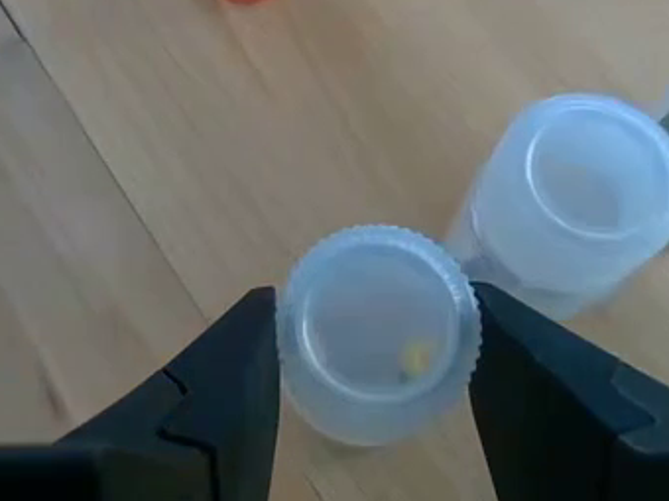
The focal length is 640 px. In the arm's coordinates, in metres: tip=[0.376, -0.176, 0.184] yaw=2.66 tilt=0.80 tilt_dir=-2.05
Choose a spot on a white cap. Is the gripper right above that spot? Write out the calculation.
White cap: pixel (376, 333)
Where the gripper would land: (376, 312)
Gap right in the picture ≈ 0.000 m
Gap up in the picture ≈ -0.006 m
Picture right, in the arm's axes = (cos(yaw), sin(yaw)) = (cos(2.66), sin(2.66)) = (-0.886, 0.463)
Picture up, in the arm's axes = (-sin(yaw), cos(yaw)) = (-0.463, -0.886)
Move = gap right · picture right + gap up · picture up = 0.000 · (-0.886, 0.463) + (-0.006) · (-0.463, -0.886) = (0.003, 0.005) m
Goal = tip + move = (0.376, -0.176) + (0.003, 0.005) = (0.379, -0.171) m
Length of the move = √(0.003² + 0.005²) = 0.006 m
Lined up (within 0.02 m)? 0.006 < 0.02, so yes
